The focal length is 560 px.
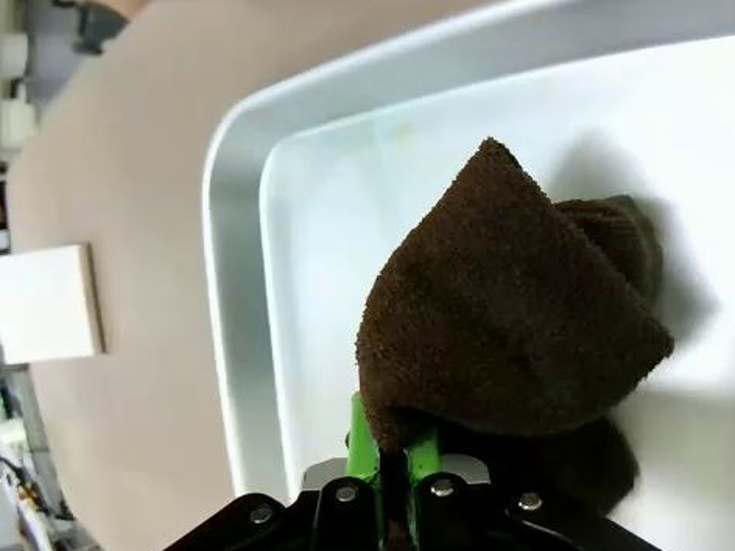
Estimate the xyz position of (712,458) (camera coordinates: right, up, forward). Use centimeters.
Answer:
(10.1, -5.5, 14.0)

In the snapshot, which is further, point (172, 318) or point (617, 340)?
point (172, 318)

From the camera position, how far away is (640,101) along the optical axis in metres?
0.145

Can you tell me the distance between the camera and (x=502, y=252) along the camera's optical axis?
0.405 feet

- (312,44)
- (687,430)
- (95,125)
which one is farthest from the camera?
(95,125)

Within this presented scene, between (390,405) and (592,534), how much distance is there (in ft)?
0.168

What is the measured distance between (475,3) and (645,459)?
0.531ft

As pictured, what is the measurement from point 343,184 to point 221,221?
73 millimetres

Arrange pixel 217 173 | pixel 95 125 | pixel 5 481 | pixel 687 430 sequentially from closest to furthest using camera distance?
pixel 687 430 → pixel 217 173 → pixel 95 125 → pixel 5 481

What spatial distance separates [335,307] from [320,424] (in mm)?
62

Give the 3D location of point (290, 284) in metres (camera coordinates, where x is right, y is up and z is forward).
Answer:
(-0.037, -0.004, 0.271)

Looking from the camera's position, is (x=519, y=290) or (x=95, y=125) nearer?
(x=519, y=290)

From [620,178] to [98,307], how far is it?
19.17 inches

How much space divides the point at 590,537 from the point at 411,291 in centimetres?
6.6

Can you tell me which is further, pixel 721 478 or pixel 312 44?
pixel 312 44

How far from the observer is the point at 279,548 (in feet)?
0.300

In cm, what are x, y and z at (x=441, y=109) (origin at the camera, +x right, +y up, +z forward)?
(2.6, 5.9, 19.6)

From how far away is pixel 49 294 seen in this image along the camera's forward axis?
1.637 feet

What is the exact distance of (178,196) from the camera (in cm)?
35.2

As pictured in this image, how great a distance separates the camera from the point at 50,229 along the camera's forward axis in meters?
0.618

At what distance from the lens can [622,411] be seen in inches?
6.36

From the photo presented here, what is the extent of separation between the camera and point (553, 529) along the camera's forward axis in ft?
0.278

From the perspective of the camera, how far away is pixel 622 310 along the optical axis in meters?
0.118
